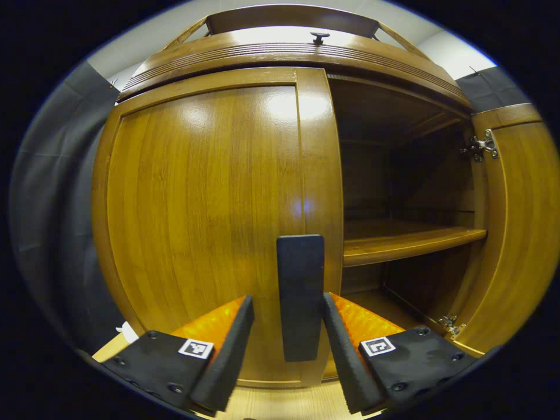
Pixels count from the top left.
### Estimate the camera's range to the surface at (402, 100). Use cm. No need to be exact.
It's roughly 17 cm from the lens.

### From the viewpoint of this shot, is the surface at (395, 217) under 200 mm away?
no

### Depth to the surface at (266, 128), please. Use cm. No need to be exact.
The surface at (266, 128) sits about 14 cm away.

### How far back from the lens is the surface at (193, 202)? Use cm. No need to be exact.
14 cm.

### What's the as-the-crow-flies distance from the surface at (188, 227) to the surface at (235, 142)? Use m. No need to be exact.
~0.09 m

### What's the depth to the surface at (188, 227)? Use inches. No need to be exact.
Close to 6 in.

